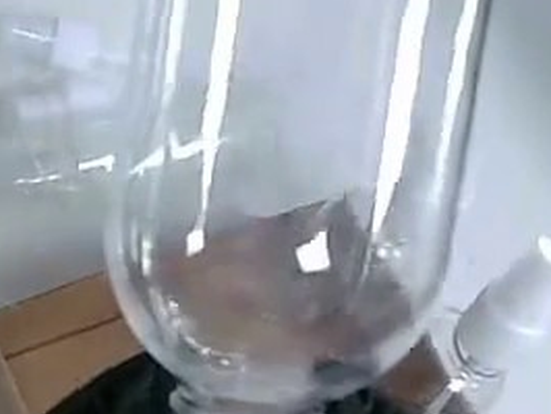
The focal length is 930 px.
Seen from the camera, of the spot at [487, 319] and the spot at [21, 237] the further one is the spot at [21, 237].
Measured point to point, the spot at [52, 365] and the spot at [504, 390] are 8in apart.
Between the spot at [226, 388] and the spot at [117, 114], the one closer to the camera is the spot at [226, 388].
Depth-wise, of the spot at [52, 365] and the spot at [504, 390], the nearer is the spot at [52, 365].
From the lens, the spot at [71, 119] is about 15in away.
The real-world distance between the spot at [487, 319] and the spot at [21, 237] is approximately 7in.
